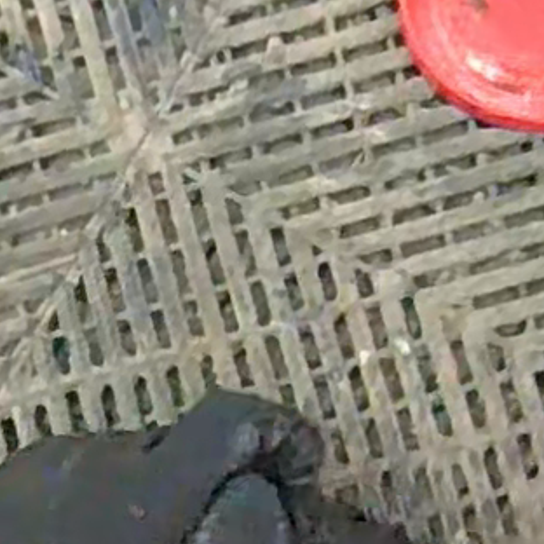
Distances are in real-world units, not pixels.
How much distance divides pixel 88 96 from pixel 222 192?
0.063 m

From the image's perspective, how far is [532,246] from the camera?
1.377ft

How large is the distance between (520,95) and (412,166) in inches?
1.83

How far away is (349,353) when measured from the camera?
418 millimetres

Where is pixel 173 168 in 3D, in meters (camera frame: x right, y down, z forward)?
(-0.037, -0.039, 0.431)

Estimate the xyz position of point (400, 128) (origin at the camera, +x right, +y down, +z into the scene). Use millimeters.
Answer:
(48, -53, 429)

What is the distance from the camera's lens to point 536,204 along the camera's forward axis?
422 mm

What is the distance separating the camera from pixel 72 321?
1.395 feet

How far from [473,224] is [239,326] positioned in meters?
0.094

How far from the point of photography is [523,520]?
1.335 feet

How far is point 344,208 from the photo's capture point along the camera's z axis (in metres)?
0.425

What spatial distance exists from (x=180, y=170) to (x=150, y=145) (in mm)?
15

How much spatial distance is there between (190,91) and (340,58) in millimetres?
58

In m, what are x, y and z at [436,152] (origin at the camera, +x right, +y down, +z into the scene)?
(0.061, -0.044, 0.428)

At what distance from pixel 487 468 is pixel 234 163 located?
0.482 feet

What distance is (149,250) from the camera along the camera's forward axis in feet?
1.403

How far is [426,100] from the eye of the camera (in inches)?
16.93

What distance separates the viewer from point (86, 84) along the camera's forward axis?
43.5 centimetres
